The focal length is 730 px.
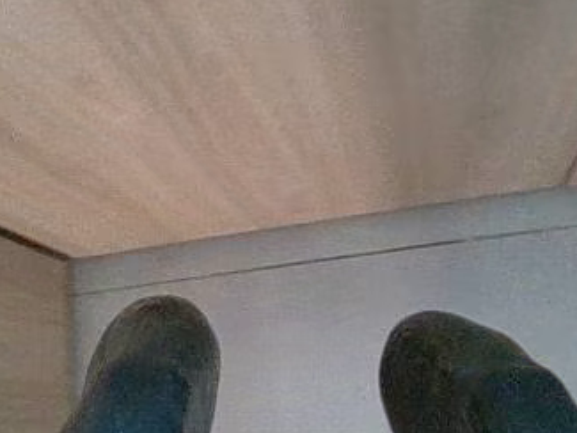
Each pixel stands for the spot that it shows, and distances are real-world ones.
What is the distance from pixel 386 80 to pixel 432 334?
0.37 metres

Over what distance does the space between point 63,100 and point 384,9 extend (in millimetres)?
186

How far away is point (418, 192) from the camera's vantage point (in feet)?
2.09

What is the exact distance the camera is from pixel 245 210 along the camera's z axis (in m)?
0.64

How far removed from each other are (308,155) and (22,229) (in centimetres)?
26.4

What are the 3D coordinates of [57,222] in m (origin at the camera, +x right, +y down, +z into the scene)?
(-0.203, 0.006, 0.618)

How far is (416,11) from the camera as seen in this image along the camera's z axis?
379mm

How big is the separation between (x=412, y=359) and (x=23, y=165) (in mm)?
458

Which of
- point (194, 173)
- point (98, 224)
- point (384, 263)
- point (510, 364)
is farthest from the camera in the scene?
point (384, 263)

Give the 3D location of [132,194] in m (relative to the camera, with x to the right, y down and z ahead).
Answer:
(-0.128, -0.017, 0.582)

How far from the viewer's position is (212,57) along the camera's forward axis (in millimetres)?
394

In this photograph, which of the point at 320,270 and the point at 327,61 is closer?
the point at 327,61

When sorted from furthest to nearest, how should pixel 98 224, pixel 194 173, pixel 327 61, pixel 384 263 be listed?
pixel 384 263 > pixel 98 224 > pixel 194 173 > pixel 327 61

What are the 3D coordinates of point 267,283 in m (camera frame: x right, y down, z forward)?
(-0.024, 0.071, 0.741)

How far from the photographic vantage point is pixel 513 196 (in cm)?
70.8

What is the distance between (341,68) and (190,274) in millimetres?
393

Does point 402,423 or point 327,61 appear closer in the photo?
point 402,423

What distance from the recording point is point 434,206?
0.72 m

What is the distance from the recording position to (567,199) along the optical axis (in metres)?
0.70

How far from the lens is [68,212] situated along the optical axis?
0.60m

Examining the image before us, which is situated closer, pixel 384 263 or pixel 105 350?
pixel 105 350

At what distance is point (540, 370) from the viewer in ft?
0.24
